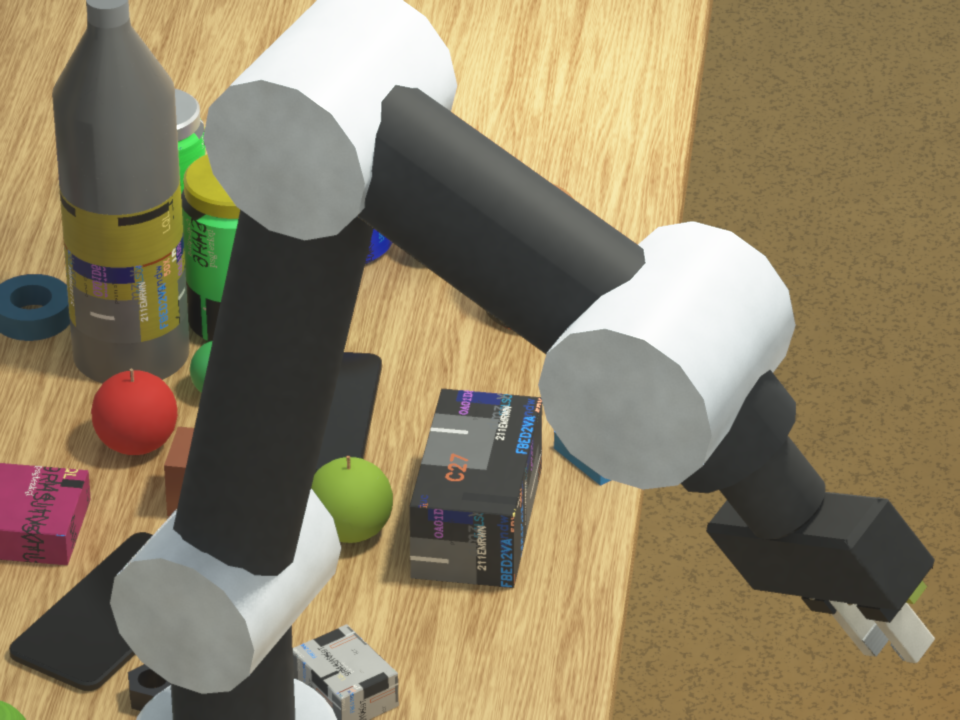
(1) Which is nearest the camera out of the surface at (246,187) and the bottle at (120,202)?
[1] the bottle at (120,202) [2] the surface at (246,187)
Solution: 2
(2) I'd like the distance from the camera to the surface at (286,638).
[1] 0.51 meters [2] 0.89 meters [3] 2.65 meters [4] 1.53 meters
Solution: 3
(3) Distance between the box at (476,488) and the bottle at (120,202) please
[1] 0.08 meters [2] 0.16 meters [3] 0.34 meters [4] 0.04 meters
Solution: 3
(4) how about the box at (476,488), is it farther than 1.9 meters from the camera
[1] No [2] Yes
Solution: 2
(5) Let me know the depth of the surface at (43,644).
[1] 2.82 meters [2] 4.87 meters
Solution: 1
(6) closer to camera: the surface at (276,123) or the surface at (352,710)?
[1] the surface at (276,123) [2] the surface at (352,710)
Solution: 1
